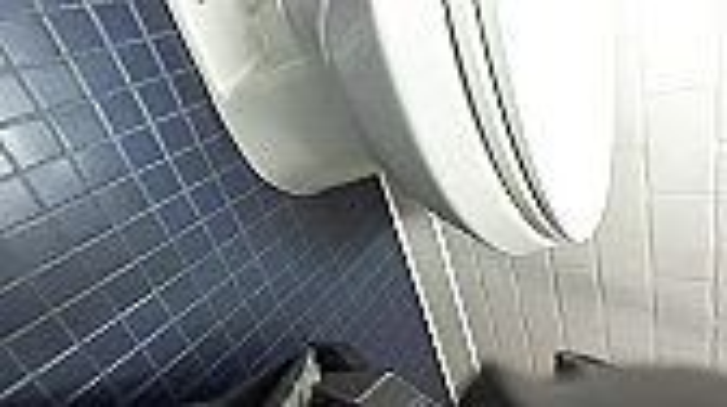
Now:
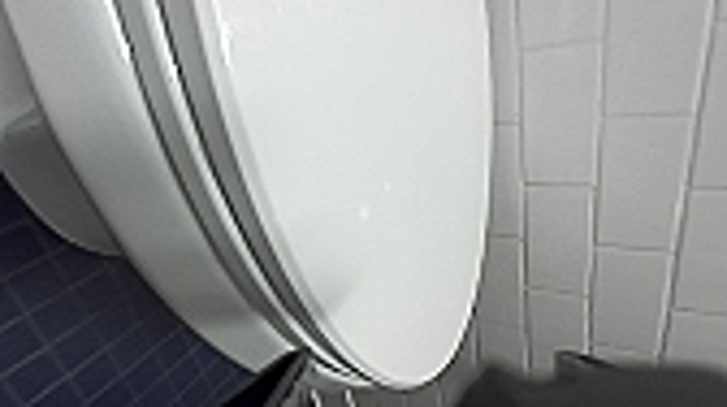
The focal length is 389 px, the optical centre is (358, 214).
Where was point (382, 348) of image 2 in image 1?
[555, 193]
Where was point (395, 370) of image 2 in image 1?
[562, 214]
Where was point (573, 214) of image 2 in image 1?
[694, 117]
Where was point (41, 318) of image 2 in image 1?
[250, 236]
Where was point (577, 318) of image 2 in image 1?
[702, 218]
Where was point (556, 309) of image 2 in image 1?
[679, 212]
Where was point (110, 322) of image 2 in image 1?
[290, 245]
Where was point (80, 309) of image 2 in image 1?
[272, 233]
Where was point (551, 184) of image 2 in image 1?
[670, 93]
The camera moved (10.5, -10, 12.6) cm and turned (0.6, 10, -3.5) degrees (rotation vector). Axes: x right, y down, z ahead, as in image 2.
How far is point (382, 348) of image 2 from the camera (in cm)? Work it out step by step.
Match in image 1: (555, 193)
Lens distortion: small
With the camera's turn undone = (555, 193) rotated by (-0.6, -10, 3.5) degrees = (477, 208)
Parallax in y = 208 − 348 = -140 px
Pixels from centre = 208 − 214 = -6 px
Depth = (focal length × move down − pixels from centre × move ahead) / parallax = (389 × (-10) − (-6) × 12.6) / (-140) = (-3890 − (-75.6)) / (-140) = -3814.4 / (-140) = 27.2 cm
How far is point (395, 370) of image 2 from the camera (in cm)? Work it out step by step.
Match in image 1: (562, 214)
Lens distortion: small
With the camera's turn undone = (562, 214) rotated by (-0.6, -10, 3.5) degrees = (482, 228)
Parallax in y = 228 − 370 = -142 px
Pixels from centre = 228 − 214 = 14 px
Depth = (focal length × move down − pixels from centre × move ahead) / parallax = (389 × (-10) − 14 × 12.6) / (-142) = (-3890 − 176.4) / (-142) = -4066.4 / (-142) = 28.6 cm
